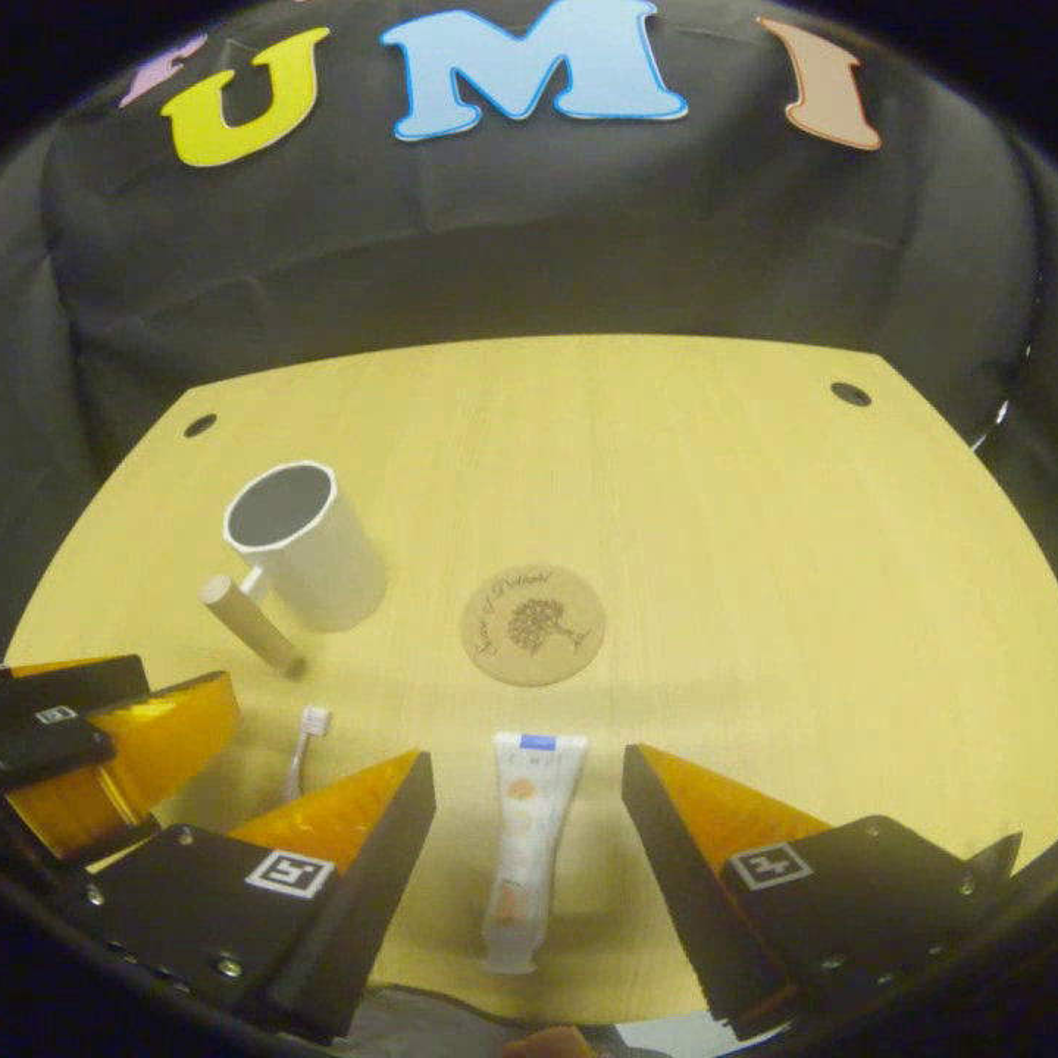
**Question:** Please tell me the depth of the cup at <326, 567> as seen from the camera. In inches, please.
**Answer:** 10.2 in

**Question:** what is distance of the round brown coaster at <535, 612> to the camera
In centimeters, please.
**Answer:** 30.6 cm

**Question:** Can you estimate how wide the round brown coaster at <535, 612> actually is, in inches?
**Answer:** 3.6 in

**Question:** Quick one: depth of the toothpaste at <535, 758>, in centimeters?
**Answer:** 20.5 cm

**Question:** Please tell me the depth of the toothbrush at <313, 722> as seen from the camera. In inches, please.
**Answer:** 9.6 in

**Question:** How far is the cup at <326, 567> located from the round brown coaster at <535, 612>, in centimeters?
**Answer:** 13.6 cm

